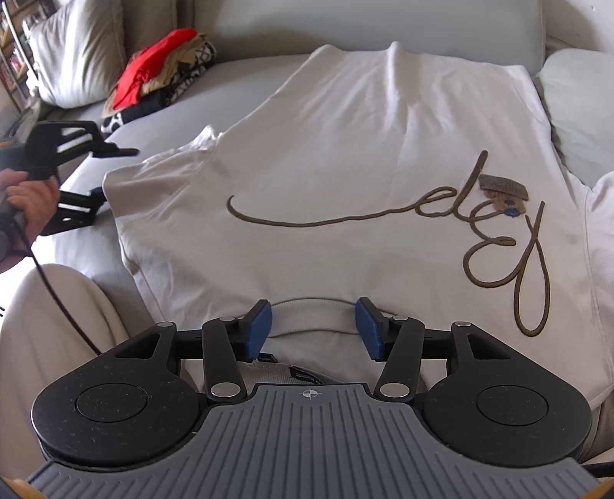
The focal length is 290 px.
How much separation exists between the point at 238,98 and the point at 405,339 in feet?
1.349

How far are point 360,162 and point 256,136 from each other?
4.52 inches

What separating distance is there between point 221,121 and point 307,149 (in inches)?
6.20

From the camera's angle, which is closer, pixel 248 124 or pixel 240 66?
pixel 248 124

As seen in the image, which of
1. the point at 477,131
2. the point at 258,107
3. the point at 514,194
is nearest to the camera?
the point at 514,194

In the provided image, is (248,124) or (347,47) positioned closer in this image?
(248,124)

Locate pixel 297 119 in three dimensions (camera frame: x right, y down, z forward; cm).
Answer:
(-2.2, -14.1, 28.5)

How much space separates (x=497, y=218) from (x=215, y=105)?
39.6 cm

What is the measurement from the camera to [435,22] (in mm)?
393

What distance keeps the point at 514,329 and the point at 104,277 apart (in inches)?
12.28

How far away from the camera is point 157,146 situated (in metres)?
0.324

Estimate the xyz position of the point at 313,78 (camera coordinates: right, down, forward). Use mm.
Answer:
(-7, -248, 362)

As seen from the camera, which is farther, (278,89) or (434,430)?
(278,89)

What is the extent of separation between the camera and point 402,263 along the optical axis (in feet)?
0.557

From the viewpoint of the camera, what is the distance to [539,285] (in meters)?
0.144

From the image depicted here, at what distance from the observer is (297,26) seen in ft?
1.629

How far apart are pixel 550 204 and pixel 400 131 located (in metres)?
0.153

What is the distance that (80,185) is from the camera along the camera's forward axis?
12.33 inches

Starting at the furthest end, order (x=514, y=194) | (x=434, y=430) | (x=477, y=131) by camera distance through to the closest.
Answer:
(x=477, y=131)
(x=514, y=194)
(x=434, y=430)

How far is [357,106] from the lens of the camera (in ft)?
0.949

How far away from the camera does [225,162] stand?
24.7 cm

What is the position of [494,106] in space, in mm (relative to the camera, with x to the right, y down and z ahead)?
(213, -176, 268)

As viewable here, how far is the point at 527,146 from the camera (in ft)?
0.713
